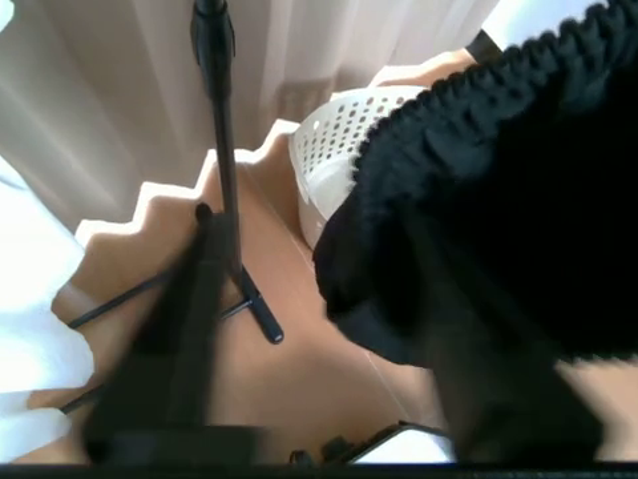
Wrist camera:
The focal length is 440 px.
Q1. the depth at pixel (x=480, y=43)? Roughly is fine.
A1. 140 cm

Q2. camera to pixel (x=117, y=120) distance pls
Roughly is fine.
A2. 79 cm

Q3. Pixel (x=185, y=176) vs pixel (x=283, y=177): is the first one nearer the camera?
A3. yes

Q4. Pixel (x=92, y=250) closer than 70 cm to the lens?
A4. no

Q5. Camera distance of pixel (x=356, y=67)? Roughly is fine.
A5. 118 cm

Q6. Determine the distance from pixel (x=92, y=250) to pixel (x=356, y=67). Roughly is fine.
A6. 85 cm

